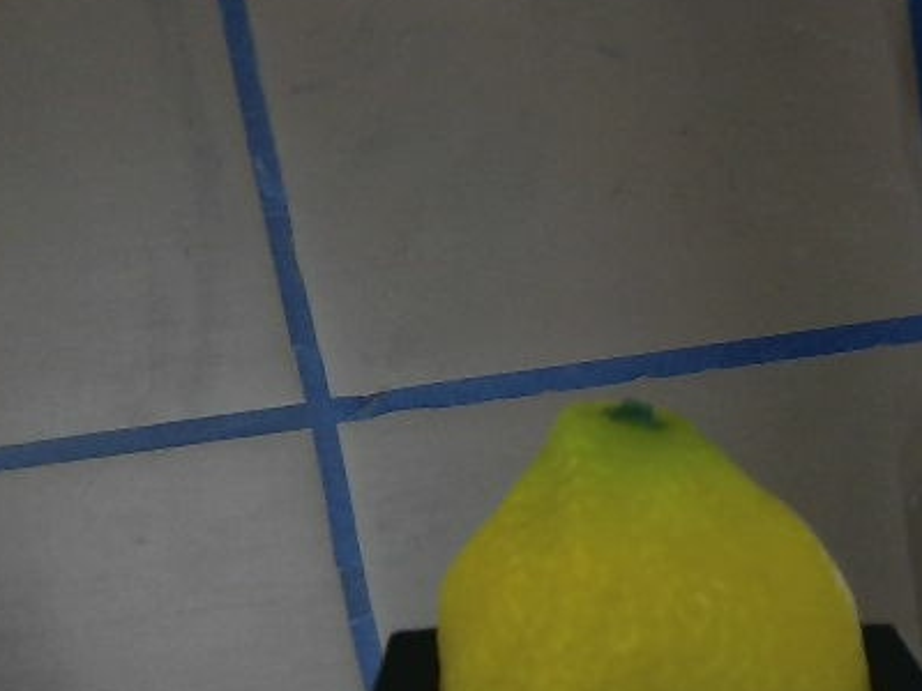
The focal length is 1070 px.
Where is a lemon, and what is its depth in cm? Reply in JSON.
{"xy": [658, 678], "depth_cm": 12.6}
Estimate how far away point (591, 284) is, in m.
0.387
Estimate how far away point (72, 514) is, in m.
0.415
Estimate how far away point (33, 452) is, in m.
0.412
